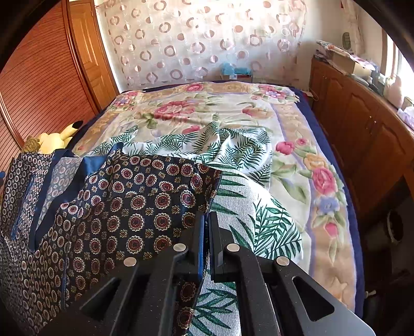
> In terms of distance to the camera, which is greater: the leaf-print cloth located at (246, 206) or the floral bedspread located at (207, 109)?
Of the leaf-print cloth located at (246, 206) and the floral bedspread located at (207, 109), the more distant from the viewpoint is the floral bedspread.
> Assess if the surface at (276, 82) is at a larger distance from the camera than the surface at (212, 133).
Yes.
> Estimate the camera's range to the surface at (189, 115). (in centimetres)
Seen from the camera, the surface at (189, 115) lies at a depth of 77.6 cm.
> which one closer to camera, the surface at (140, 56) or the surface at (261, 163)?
Of the surface at (140, 56) and the surface at (261, 163), the lower depth value goes to the surface at (261, 163).
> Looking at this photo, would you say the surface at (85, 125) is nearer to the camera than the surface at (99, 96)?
Yes.
